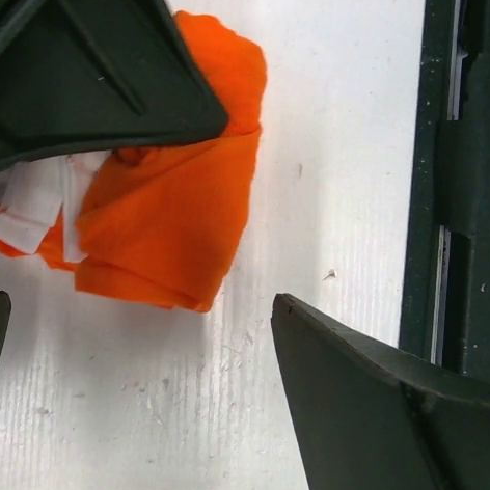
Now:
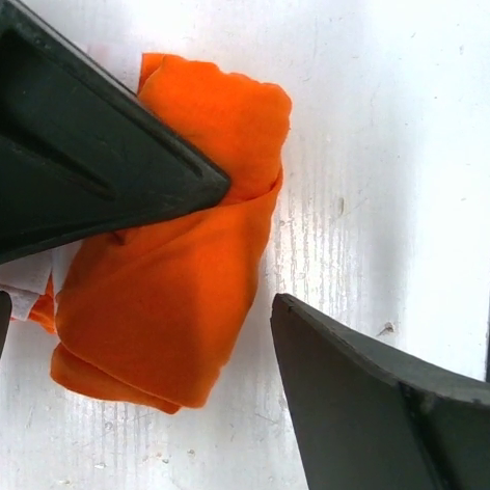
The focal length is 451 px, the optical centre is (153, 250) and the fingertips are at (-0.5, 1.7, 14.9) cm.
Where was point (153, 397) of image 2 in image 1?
[177, 292]
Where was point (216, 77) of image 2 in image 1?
[219, 27]
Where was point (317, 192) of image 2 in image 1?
[281, 157]
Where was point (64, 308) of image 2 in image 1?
[89, 222]
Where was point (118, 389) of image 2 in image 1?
[145, 289]
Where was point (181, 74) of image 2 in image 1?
[192, 23]
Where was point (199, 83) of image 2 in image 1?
[207, 29]
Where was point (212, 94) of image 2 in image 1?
[217, 38]
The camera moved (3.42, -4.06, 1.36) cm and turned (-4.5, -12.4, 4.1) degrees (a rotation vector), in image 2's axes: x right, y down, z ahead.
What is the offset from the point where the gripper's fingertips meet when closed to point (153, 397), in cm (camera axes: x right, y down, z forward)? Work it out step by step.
In image 1: (177, 292)
Lens distortion: small
Without the rotation = (177, 292) rotated by (4.5, 12.4, -4.1) degrees = (279, 252)
Parallax in y = 252 - 397 = -145 px
Pixels from centre = 252 - 250 = 2 px
Depth = (focal length * move down - pixels from centre * move ahead) / parallax = (451 * (-4.06) - 2 * 1.36) / (-145) = (-1831.06 - 2.72) / (-145) = -1833.78 / (-145) = 12.6 cm
Right of the camera = (x - centre x) * depth / focal length = (153 - 153) * 12.6 / 451 = 0.0 cm
Down from the camera = (y - centre y) * depth / focal length = (397 - 250) * 12.6 / 451 = 4.1 cm
Offset = (right, down, depth) - fingertips = (0.0, 4.1, 12.6) - (-0.5, 1.7, 14.9) = (0.5, 2.4, -2.3) cm
Would closing now pinch that exact spot? maybe
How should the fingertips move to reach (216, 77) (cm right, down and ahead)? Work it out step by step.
In image 1: (219, 27)
Lens distortion: small
Without the rotation = (219, 27) rotated by (4.5, 12.4, -4.1) degrees = (310, -41)
Parallax in y = -41 - 77 = -118 px
Pixels from centre = -41 - 250 = -291 px
Depth = (focal length * move down - pixels from centre * move ahead) / parallax = (451 * (-4.06) - (-291) * 1.36) / (-118) = (-1831.06 - (-395.76)) / (-118) = -1435.3 / (-118) = 12.2 cm
Right of the camera = (x - centre x) * depth / focal length = (216 - 153) * 12.2 / 451 = 1.7 cm
Down from the camera = (y - centre y) * depth / focal length = (77 - 250) * 12.2 / 451 = -4.7 cm
Offset = (right, down, depth) - fingertips = (1.7, -4.7, 12.2) - (-0.5, 1.7, 14.9) = (2.2, -6.4, -2.7) cm
Would closing now pinch that exact spot? no
